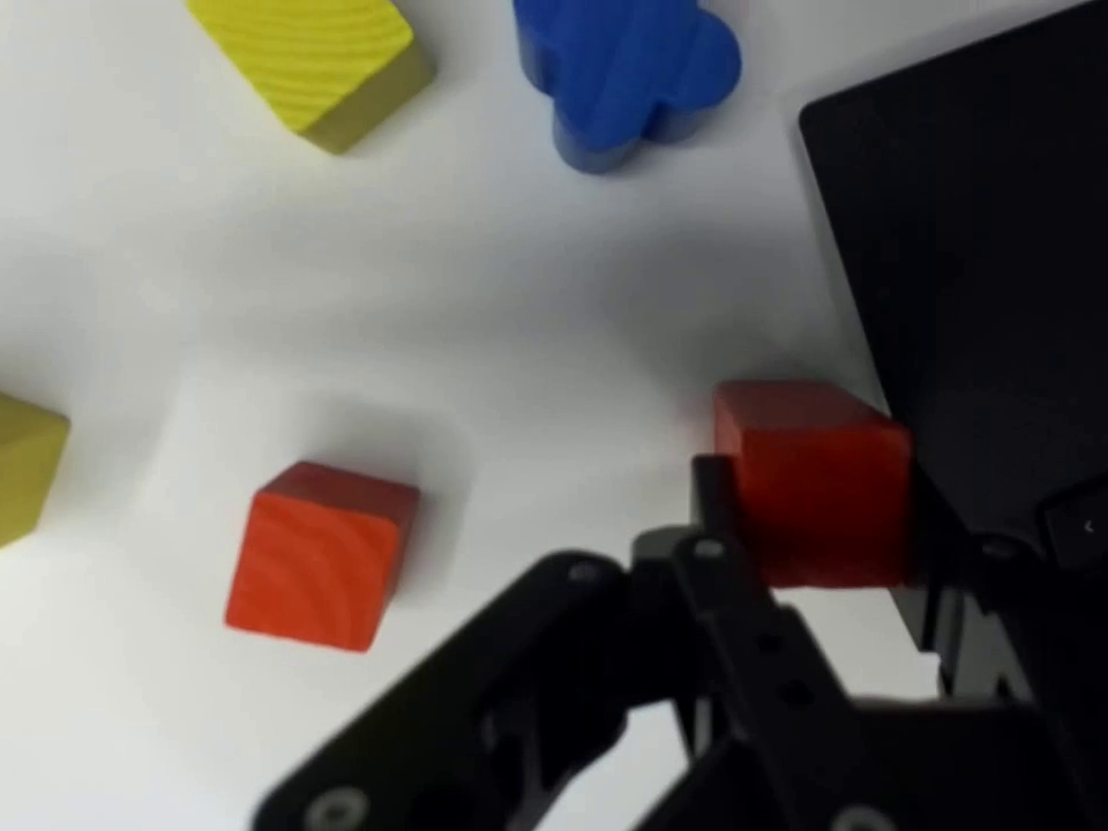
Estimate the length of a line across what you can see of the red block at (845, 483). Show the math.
Actual span ≈ 3.1 cm
Endpoints: (734, 485), (911, 483)
Span in the image = √((911 − 734)² + (485 − 483)²) = 177 px
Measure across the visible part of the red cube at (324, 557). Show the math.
Actual span ≈ 3.1 cm
Endpoints: (243, 537), (398, 576)
Span in the image = √((398 − 243)² + (576 − 537)²) = 160 px
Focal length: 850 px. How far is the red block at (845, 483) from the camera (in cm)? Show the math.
Distance = focal length × actual span / span in the image = 850 × 3.1 / 177 = 14.9 cm
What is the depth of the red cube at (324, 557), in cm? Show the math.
Distance = focal length × actual span / span in the image = 850 × 3.1 / 160 = 16.5 cm
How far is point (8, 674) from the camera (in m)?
0.20
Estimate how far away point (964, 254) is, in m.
0.20
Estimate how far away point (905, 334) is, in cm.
20.3
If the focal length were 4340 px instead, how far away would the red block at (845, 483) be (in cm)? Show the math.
Distance = focal length × actual span / span in the image = 4340 × 3.1 / 177 = 76.0 cm
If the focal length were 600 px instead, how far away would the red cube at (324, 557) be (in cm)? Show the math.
Distance = focal length × actual span / span in the image = 600 × 3.1 / 160 = 11.6 cm
